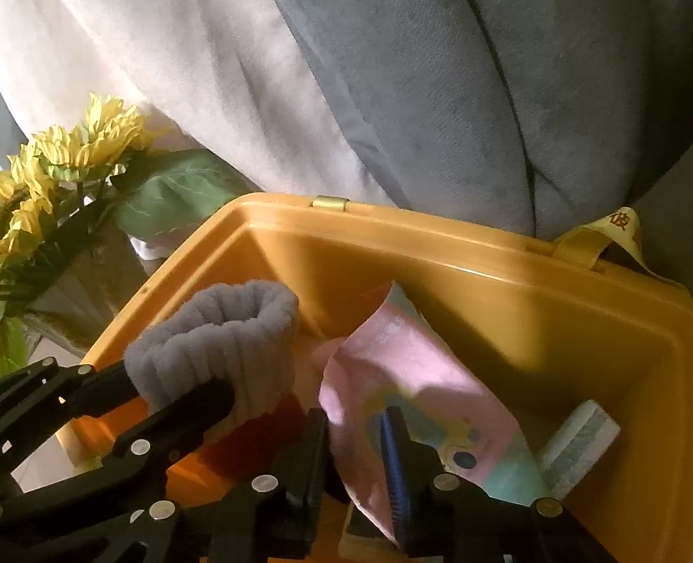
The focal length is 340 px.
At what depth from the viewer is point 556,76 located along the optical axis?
93 millimetres

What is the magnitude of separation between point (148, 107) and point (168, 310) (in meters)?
0.164

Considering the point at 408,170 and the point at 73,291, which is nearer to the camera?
the point at 408,170

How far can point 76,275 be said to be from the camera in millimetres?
201

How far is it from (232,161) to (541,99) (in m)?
0.193

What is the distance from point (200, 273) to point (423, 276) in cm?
12.8

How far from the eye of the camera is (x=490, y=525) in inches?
2.16

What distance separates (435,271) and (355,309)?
73mm

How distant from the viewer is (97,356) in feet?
0.476

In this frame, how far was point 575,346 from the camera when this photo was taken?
141mm

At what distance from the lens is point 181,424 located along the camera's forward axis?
10.1cm

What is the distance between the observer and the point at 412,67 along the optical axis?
0.366ft

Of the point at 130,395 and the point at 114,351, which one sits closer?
the point at 130,395

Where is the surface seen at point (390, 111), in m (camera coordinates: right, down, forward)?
(0.018, -0.075, 0.135)

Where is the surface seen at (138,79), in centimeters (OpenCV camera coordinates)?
(-14.3, -14.7, 17.5)

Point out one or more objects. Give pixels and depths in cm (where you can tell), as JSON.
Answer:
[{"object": "pink printed packet", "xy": [404, 390]}, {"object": "yellow strap", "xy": [620, 229], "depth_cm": 10.0}, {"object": "folded white cloth", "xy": [578, 440], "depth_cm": 11.9}]

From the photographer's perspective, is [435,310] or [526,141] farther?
[435,310]

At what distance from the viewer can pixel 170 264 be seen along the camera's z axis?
18.5cm
